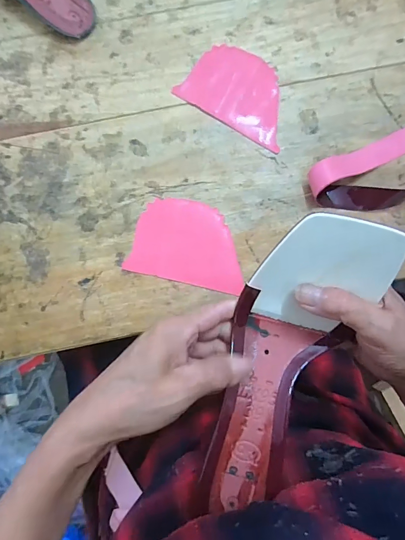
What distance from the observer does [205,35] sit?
1.342 ft

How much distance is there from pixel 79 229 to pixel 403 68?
413 millimetres

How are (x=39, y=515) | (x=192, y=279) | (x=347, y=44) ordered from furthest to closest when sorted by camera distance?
(x=347, y=44)
(x=192, y=279)
(x=39, y=515)

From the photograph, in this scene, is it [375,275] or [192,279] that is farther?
[192,279]

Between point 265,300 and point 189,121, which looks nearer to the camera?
point 265,300

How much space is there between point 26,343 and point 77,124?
0.244m

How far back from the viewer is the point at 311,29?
1.344 feet

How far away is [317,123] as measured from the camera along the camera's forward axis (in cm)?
39.4

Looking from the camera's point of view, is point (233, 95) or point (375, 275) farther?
point (233, 95)

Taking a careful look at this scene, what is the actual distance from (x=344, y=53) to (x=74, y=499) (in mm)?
506

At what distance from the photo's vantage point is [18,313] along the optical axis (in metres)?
0.365

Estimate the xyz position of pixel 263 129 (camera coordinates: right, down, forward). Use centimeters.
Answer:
(6.8, -15.8, 39.2)

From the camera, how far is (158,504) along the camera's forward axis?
297 mm

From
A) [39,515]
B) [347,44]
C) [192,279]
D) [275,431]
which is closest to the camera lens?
[39,515]

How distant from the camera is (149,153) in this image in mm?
389

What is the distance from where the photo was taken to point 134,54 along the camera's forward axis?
0.405m

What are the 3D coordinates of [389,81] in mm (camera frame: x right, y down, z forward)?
(216, -217, 403)

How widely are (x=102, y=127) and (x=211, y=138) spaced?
0.402 feet

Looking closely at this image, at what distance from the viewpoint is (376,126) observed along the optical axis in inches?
15.56

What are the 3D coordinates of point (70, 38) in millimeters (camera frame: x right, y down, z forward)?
(-153, -268, 406)

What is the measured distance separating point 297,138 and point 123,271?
0.242 meters

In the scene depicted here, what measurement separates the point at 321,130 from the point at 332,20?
140mm

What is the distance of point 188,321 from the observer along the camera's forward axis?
243 mm
